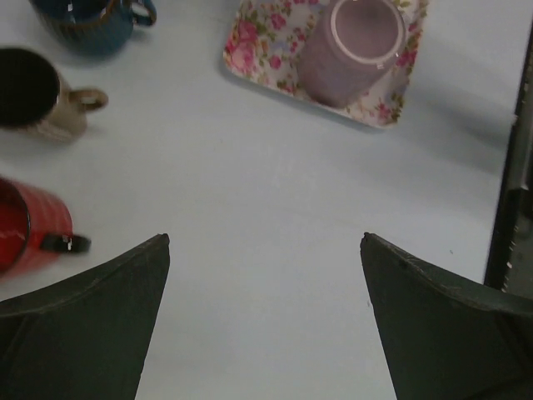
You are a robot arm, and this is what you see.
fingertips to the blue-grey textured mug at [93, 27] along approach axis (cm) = 22
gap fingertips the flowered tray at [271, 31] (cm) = 31
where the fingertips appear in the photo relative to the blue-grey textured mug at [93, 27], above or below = below
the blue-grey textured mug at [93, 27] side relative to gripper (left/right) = left
